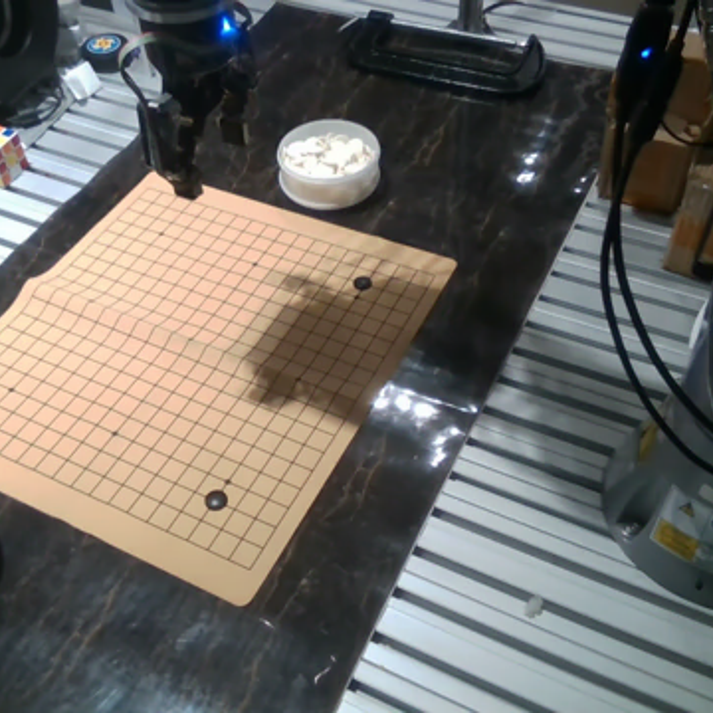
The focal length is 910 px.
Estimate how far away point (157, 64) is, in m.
0.730
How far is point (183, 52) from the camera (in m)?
0.713
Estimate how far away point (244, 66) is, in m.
0.815
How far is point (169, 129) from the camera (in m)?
0.735
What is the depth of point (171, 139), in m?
0.742
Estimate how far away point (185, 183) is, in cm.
79.2
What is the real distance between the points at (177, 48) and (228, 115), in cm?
13.6
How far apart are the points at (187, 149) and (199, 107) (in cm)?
3.6
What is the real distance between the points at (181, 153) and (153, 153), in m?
0.023
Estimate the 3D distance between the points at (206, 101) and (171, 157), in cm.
5.7
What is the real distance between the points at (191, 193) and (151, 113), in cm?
9.3
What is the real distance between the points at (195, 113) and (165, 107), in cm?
4.1
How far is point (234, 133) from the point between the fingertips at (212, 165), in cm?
4.2
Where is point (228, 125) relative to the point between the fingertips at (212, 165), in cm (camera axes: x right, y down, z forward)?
1.3, -4.0, 1.5
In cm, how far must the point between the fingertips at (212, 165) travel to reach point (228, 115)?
4.9
